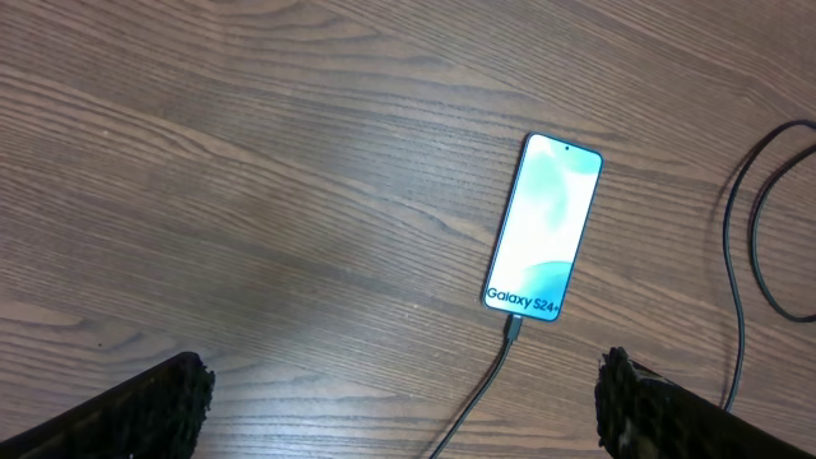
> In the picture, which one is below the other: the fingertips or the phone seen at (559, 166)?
the fingertips
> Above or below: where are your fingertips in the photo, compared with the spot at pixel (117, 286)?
below
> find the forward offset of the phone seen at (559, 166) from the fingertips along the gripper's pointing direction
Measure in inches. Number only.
11.0
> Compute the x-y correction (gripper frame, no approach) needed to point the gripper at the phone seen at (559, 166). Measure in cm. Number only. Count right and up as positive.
13.1, -3.7
